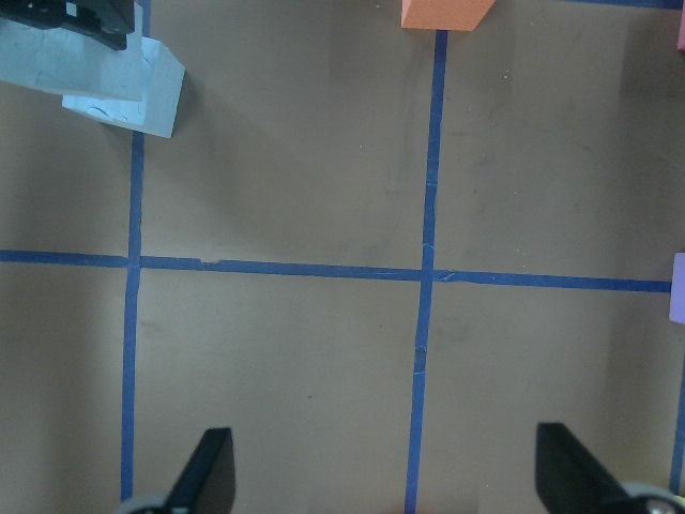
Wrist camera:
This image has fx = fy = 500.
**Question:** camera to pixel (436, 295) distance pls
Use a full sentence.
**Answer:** The estimated depth of pixel (436, 295) from the camera is 42.3 cm.

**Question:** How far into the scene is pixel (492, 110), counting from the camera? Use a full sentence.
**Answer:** Seen from the camera, pixel (492, 110) lies at a depth of 41.3 cm.

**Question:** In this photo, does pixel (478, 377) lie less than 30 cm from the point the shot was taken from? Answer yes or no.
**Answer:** no

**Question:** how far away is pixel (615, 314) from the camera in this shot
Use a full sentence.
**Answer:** Pixel (615, 314) lies at roughly 42.9 cm from the camera.

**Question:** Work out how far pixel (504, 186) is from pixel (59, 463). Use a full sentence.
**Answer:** Taking depth into account, pixel (504, 186) and pixel (59, 463) are 44.6 cm apart.

